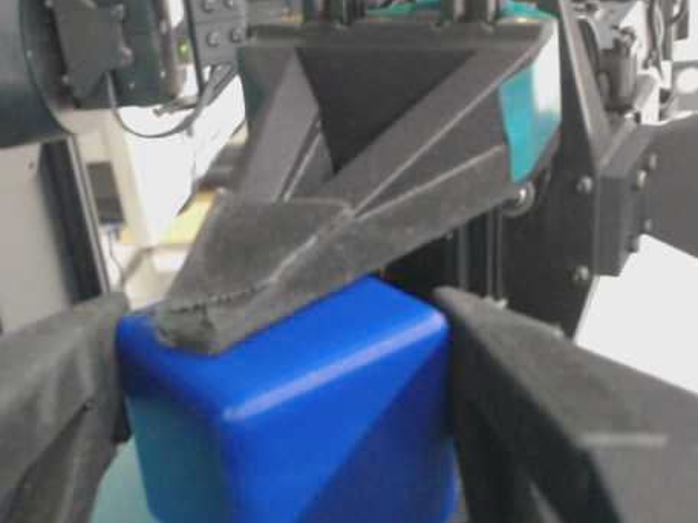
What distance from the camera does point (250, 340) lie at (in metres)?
0.145

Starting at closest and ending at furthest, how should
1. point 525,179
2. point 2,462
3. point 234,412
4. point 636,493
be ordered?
1. point 636,493
2. point 2,462
3. point 234,412
4. point 525,179

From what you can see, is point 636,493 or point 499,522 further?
point 499,522

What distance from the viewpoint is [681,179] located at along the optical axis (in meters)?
0.247

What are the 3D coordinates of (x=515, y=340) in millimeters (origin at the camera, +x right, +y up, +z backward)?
(21, -10, -126)

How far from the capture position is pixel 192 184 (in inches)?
39.62

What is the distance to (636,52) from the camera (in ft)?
0.898

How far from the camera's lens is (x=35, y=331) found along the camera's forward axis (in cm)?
13.0

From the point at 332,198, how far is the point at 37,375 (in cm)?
6.2

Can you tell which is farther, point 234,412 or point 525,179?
point 525,179

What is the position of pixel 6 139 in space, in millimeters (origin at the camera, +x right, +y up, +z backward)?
(-197, 70, -564)

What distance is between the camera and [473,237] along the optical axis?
0.219m

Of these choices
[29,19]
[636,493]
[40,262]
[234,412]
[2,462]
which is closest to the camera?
[636,493]

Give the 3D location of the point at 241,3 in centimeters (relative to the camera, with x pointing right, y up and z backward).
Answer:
(-5.9, 14.1, -54.4)

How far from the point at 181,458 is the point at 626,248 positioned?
133mm

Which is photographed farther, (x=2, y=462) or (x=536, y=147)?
(x=536, y=147)

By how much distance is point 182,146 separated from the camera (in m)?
0.990

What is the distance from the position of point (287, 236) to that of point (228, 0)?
1.366 ft

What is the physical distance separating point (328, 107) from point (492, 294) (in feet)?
0.196

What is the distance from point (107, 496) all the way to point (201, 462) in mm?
634

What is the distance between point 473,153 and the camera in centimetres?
17.4

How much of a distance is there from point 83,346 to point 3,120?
0.454 meters

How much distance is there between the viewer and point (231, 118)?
3.658 ft
